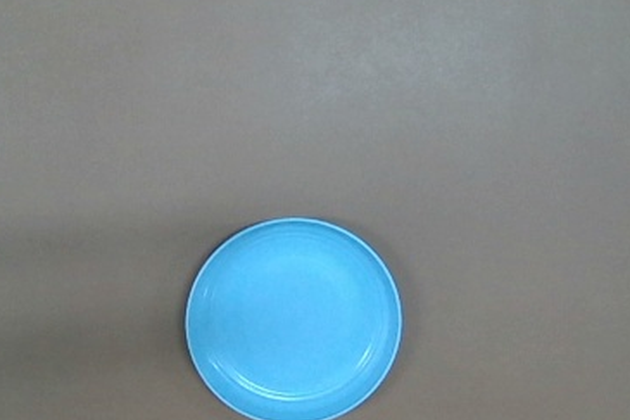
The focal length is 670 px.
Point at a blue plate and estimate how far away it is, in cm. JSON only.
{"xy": [296, 303], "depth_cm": 62.6}
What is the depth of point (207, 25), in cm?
58.7
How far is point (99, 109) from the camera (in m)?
0.594
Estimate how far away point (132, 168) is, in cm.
60.4
